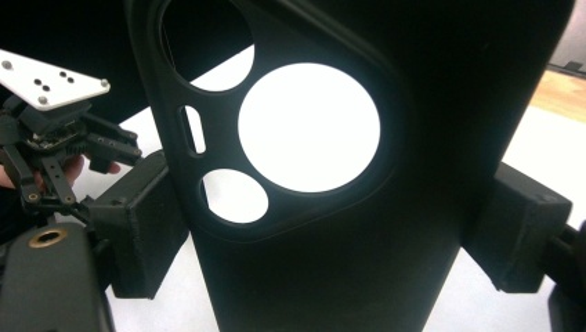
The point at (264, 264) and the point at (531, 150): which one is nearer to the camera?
the point at (264, 264)
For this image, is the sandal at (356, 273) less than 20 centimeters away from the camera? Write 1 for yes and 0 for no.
no sandal in view
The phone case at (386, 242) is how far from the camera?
approximately 8.1 centimeters
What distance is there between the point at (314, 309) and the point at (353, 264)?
approximately 2.3 centimeters
